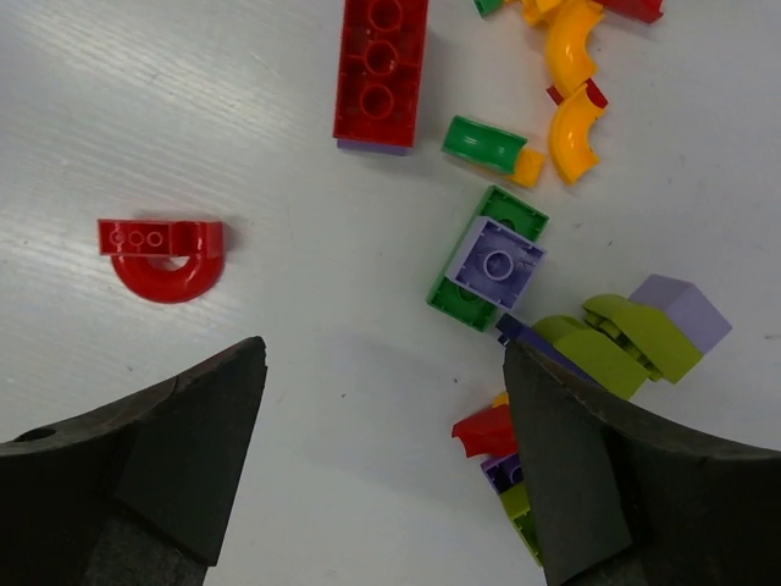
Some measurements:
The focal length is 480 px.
After a left-right flip of the image, is the small purple lego at pixel (503, 470) to the left or right of the purple brick at pixel (685, 304)?
right

Because of the green lego at pixel (638, 326), which side of the frame is the safe lane, left or right?
left

The gripper is over the green lego at pixel (638, 326) and must go to the small purple lego at pixel (503, 470). Which way across the image should it move, right or left?
left

If this photo were turned upside down, which would then appear lower in it: the small purple lego at pixel (503, 470) or the purple brick at pixel (685, 304)?
the purple brick

Taking the top-left corner as the origin, which would have the minimum y pixel coordinate, the purple brick at pixel (685, 304) or the small purple lego at pixel (503, 470)?
the purple brick

Does the left side of the frame lie nearer to the purple brick at pixel (685, 304) than the right side does?
no

